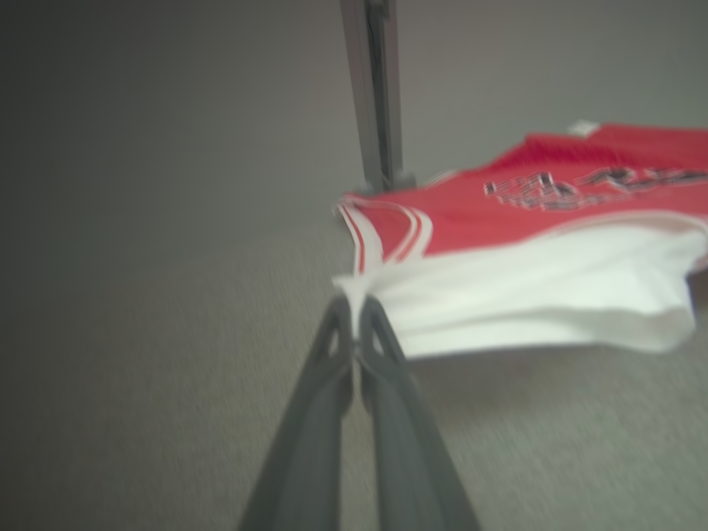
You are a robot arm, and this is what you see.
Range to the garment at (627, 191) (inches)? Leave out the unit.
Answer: 10.1
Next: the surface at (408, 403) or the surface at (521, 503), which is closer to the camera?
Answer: surface at (408, 403)
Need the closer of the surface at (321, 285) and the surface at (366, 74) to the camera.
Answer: surface at (321, 285)
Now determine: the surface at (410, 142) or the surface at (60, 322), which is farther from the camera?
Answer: surface at (410, 142)
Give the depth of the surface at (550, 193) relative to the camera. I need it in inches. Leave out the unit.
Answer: 11.2
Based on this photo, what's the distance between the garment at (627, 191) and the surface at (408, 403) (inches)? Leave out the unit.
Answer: 11.0
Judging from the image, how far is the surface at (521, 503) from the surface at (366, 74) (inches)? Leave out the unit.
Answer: 20.5
